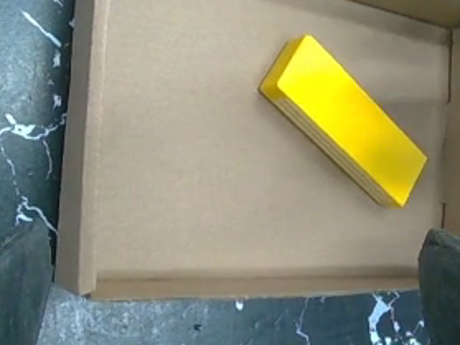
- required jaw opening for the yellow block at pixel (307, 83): 3.1 cm
